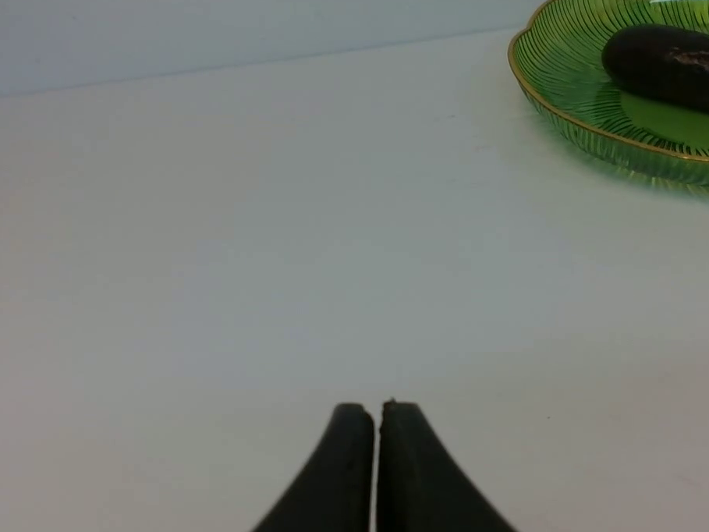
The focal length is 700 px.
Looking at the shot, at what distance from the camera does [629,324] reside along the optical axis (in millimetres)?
315

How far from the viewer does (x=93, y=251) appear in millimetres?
398

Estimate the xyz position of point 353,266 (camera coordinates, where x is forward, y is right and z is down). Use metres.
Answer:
(0.367, 0.000, 0.000)

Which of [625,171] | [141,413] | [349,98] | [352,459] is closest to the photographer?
[352,459]

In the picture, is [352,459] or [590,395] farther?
[590,395]

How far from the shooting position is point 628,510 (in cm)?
24.8

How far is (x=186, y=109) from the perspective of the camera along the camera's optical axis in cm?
52.7

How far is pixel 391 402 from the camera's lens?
10.96 inches

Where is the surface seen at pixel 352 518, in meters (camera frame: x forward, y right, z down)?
(0.079, 0.000, 0.029)

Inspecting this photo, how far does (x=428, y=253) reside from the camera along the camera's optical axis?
1.211ft

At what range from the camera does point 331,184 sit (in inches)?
16.95

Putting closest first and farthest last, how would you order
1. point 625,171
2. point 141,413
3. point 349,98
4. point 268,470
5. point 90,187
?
point 268,470 → point 141,413 → point 625,171 → point 90,187 → point 349,98

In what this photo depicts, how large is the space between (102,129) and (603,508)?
42.1 cm

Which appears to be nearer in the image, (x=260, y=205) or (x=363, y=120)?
(x=260, y=205)

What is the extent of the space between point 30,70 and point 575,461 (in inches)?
19.75

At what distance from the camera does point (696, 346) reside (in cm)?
30.2

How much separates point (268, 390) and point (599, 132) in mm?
214

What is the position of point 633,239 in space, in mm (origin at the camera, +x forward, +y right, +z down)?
(360, 143, -14)

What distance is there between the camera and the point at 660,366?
296mm

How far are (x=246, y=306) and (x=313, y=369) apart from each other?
2.25 inches

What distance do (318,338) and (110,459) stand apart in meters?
0.103

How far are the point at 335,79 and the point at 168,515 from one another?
0.373 m

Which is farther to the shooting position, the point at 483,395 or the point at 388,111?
the point at 388,111
